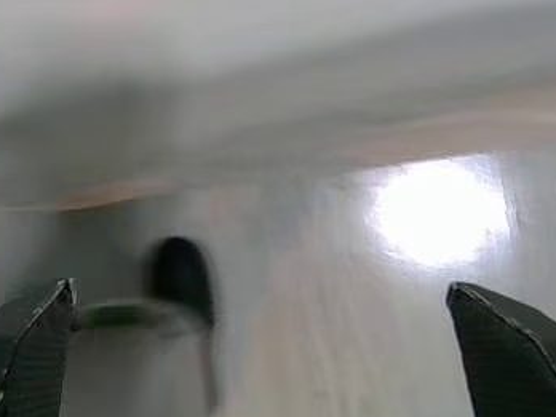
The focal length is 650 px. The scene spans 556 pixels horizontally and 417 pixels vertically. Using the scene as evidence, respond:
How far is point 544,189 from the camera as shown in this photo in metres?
0.61

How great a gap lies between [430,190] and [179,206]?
0.23 m

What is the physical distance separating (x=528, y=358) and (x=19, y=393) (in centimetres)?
6.6

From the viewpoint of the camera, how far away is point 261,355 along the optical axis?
0.62 metres

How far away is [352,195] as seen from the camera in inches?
23.98

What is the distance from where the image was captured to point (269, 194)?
0.61 meters

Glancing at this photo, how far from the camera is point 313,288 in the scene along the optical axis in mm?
612

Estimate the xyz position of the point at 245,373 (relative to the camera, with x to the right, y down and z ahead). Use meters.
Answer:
(-0.032, 0.157, 0.617)

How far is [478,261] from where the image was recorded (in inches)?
23.94

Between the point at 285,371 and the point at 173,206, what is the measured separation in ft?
0.62

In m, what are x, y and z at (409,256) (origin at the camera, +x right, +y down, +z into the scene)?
(0.119, 0.044, 0.608)

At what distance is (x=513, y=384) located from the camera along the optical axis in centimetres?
9.2

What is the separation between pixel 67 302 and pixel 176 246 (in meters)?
0.50

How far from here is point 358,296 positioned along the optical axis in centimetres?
61.1

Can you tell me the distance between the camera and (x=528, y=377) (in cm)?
8.8

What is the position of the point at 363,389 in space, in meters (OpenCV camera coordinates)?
(0.078, 0.168, 0.613)

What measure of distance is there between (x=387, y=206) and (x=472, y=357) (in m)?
0.51
